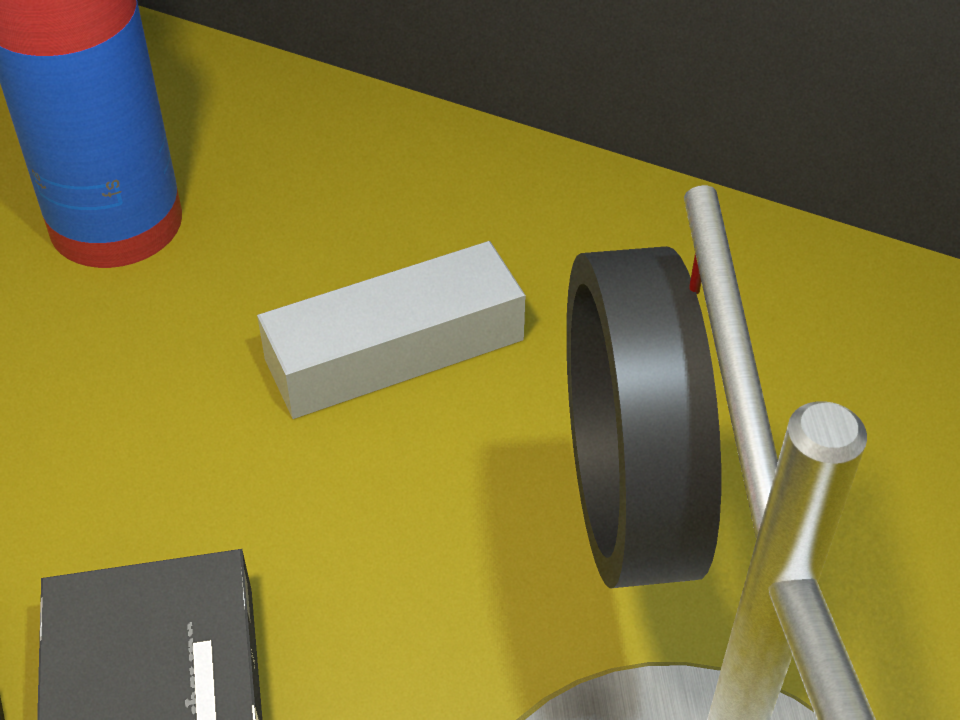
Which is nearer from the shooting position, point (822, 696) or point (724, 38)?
point (822, 696)

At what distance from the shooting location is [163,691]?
0.447 m

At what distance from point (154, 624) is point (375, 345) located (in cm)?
13.9

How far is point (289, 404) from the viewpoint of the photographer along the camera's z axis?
548 mm

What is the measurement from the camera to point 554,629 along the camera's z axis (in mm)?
493

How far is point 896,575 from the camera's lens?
0.508 meters

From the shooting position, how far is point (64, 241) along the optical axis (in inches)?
23.67

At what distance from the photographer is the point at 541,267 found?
608 millimetres

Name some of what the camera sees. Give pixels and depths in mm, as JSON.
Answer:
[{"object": "block", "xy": [392, 328], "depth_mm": 546}]

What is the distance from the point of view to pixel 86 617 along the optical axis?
46.4 centimetres

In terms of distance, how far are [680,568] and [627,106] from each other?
315mm

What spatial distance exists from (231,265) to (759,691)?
0.354m

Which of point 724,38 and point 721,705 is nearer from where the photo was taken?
point 721,705

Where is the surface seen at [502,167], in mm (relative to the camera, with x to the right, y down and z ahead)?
(10, -88, 649)

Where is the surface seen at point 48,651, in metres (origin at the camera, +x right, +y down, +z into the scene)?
(-0.139, 0.094, 0.456)

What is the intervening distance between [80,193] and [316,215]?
105 mm

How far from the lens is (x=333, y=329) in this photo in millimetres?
546

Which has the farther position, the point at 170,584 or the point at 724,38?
the point at 724,38
